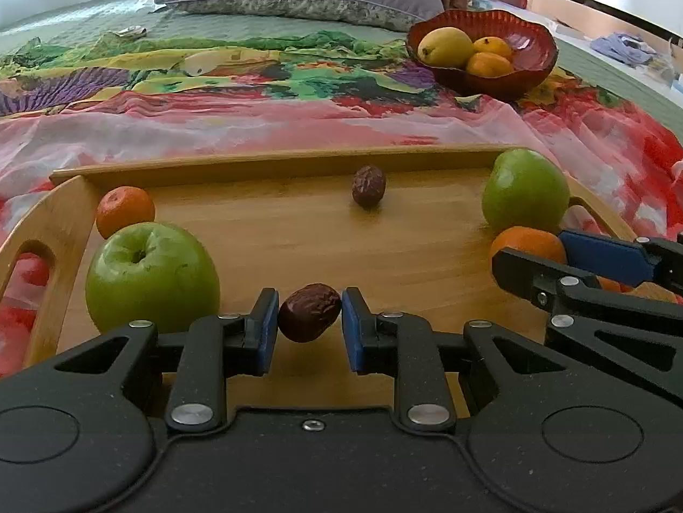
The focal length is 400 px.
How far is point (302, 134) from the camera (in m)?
0.347
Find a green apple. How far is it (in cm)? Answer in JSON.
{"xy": [524, 190], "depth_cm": 20.8}
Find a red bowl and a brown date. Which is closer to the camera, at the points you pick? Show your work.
Red bowl: at (531, 48), depth: about 48.1 cm
Brown date: at (310, 312), depth: about 14.1 cm
Depths: 14.1 < 48.1
Answer: brown date
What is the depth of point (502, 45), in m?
0.494
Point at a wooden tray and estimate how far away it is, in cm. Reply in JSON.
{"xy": [293, 238], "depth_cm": 22.9}
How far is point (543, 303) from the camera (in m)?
0.135
